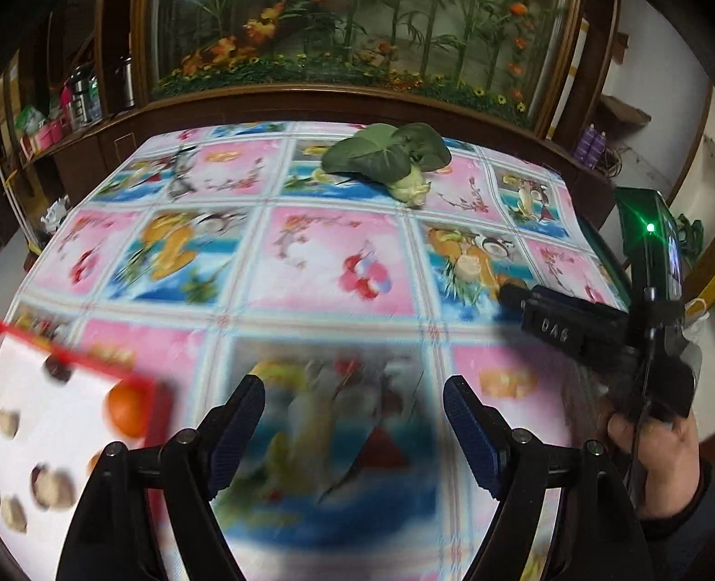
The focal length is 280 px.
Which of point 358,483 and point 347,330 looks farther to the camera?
point 347,330

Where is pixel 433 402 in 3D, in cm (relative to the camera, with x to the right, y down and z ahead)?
(4.5, 6.5, 15.1)

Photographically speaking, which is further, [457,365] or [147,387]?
[457,365]

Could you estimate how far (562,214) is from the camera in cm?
34.7

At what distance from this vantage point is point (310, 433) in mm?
132

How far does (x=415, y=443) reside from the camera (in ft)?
0.441

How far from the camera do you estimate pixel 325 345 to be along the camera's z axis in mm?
167

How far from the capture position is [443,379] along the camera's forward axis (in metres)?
0.161

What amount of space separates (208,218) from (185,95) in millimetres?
1023

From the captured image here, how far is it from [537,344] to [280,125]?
0.410 meters

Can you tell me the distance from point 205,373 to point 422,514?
0.144 meters

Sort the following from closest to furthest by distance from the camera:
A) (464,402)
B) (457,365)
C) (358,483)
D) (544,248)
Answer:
(464,402)
(358,483)
(457,365)
(544,248)

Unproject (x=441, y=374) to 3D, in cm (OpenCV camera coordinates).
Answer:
(5.2, 5.1, 16.3)

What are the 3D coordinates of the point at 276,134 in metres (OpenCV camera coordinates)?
(-0.109, -0.215, 0.333)

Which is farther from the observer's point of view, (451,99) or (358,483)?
(451,99)

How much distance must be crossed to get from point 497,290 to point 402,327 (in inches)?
3.97

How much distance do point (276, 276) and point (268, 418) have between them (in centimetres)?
10.1

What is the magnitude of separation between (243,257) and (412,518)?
20.9 centimetres

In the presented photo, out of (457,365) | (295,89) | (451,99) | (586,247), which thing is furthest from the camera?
(451,99)

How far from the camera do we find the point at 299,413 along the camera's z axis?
0.138m

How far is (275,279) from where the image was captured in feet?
0.641

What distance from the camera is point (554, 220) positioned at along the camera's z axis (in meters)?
0.337

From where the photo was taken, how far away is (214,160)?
30.2 cm
